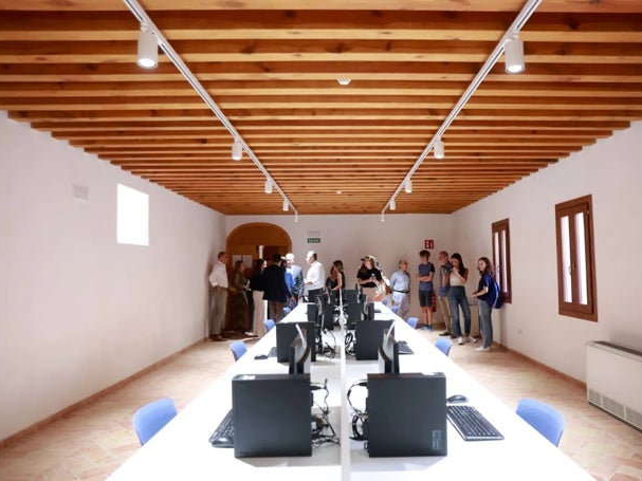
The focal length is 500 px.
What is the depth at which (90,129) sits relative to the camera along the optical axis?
15.4 ft

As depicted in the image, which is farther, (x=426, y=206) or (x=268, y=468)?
(x=426, y=206)

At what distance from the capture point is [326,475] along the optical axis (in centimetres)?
174

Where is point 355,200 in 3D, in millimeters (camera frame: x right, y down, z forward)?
(704, -812, 10118)

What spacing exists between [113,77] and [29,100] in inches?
39.9

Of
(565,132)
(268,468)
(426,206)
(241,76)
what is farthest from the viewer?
(426,206)

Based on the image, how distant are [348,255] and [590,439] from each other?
860 cm

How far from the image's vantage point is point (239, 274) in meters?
11.1

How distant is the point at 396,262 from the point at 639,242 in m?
7.88

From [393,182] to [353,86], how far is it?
4.38m

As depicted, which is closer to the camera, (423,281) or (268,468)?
(268,468)

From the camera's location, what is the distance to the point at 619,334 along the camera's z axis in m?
5.24

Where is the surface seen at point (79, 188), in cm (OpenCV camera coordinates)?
(-270, -58, 557)

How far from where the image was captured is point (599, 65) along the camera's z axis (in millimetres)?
3509

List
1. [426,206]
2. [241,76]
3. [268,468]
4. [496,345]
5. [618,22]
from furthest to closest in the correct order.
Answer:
1. [426,206]
2. [496,345]
3. [241,76]
4. [618,22]
5. [268,468]

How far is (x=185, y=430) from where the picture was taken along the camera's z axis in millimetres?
2189

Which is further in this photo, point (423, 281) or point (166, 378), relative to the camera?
point (423, 281)

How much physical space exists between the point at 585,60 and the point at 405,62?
1141 mm

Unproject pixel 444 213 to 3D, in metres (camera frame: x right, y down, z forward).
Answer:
(3.11, -0.69, 12.62)

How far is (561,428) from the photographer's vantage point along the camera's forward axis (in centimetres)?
225

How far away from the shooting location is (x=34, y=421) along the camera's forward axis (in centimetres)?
465

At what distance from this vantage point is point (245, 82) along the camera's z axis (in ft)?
12.2

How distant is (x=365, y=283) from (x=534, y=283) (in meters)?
3.27
